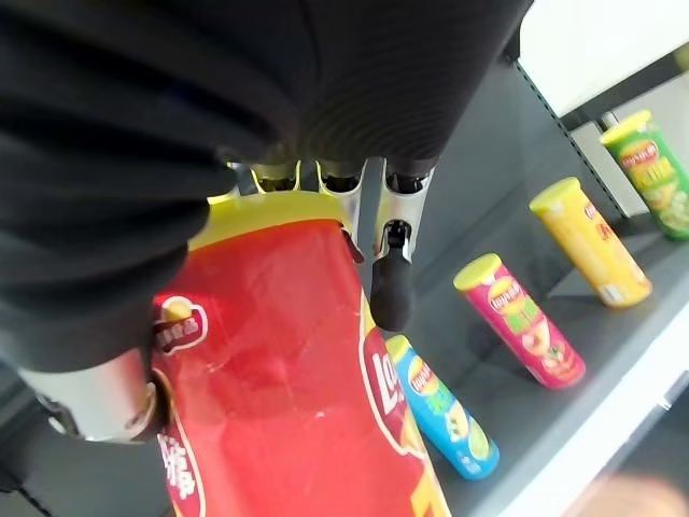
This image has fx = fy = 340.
Please tell me whether the spot at pixel (227, 129) or the spot at pixel (673, 386) is farther from the camera.
the spot at pixel (673, 386)
is the camera less than 100 mm away from the spot at pixel (286, 322)
True or false?
true
Which would the camera see as farther away: the spot at pixel (464, 128) or the spot at pixel (124, 33)?
the spot at pixel (464, 128)
From where the camera stands, is the spot at pixel (435, 19) or the spot at pixel (341, 208) closer?
the spot at pixel (435, 19)
What is the true 3D distance from the spot at pixel (435, 19) to the spot at pixel (286, 322)?
approximately 67 mm
How far apart are the spot at pixel (124, 33) and the spot at pixel (673, 386) in real space, point to point?
approximately 535 mm
how far the spot at pixel (464, 128) from the spot at pixel (341, 208)
approximately 581 mm
